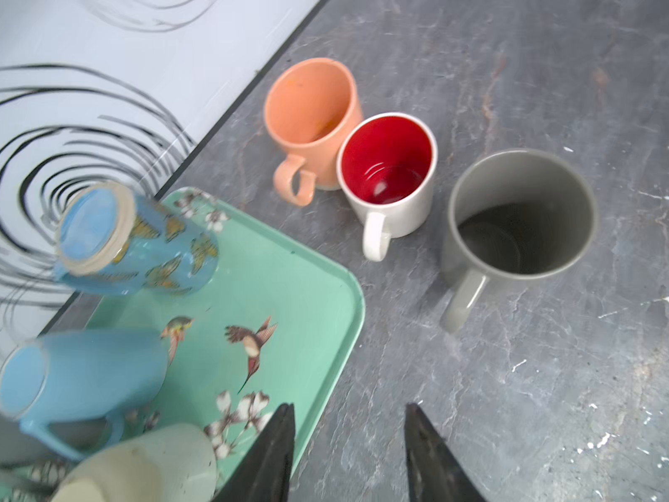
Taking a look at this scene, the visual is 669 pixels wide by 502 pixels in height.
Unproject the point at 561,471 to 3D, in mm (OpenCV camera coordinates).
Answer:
(181, 164, 210)

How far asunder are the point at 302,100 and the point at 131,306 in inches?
12.47

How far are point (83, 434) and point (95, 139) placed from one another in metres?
0.31

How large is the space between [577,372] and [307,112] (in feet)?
1.12

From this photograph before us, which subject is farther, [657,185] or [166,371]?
[166,371]

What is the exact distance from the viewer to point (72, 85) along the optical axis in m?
0.33

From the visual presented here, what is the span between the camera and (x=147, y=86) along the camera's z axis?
0.37m

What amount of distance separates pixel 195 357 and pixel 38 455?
151 millimetres

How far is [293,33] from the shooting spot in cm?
43.9

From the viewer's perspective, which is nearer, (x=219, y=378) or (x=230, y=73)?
(x=219, y=378)

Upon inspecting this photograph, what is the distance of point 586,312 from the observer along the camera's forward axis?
232 mm

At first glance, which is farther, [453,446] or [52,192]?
[52,192]

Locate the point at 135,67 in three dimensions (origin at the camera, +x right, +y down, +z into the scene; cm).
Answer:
(-23.9, -20.7, 35.6)

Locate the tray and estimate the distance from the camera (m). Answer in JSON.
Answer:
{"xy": [298, 278], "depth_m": 0.314}

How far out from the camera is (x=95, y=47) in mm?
325

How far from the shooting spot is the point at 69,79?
324 millimetres

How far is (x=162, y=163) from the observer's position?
0.43m

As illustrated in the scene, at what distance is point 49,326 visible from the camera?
434mm
